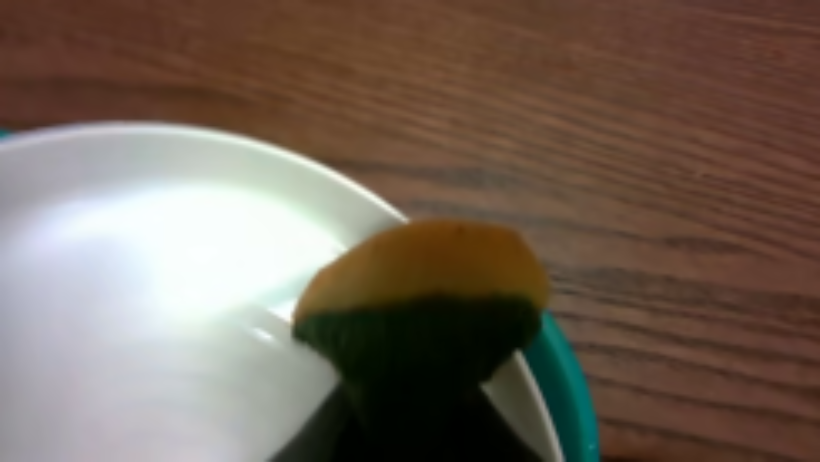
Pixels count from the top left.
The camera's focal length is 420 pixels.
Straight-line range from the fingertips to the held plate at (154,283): 68 mm.
